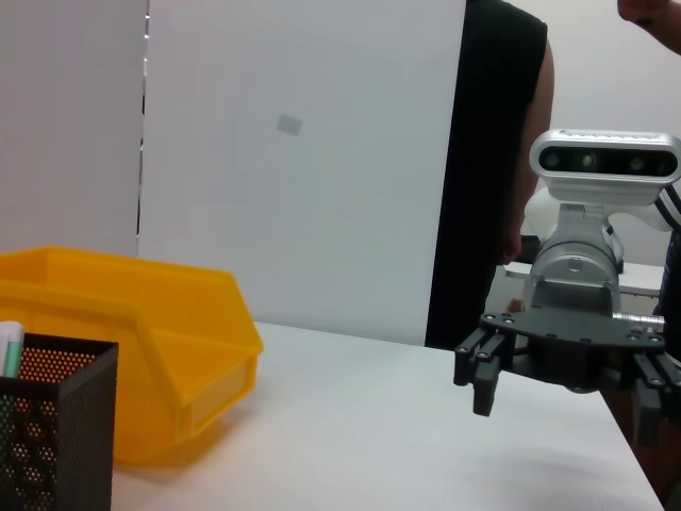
(1) Okay, how far behind point 505,392 does point 445,164 sit, in metres? Number only.
Solution: 0.121
(2) Okay, how far behind point 285,465 does point 659,69 sit, in metres? Number only.
Solution: 1.851
(3) Between point 160,211 and point 659,69, how far is it, in metres? Number only.
Solution: 2.107
(4) Distance of point 200,210 relative to point 505,392, in metres? Number only.
Solution: 0.453
(5) What's the camera depth reading for point 260,332, in metres? Number only.
Solution: 0.827
(6) What's the 3D distance point 445,164 to point 260,332, in metres? Number only.
Solution: 0.317
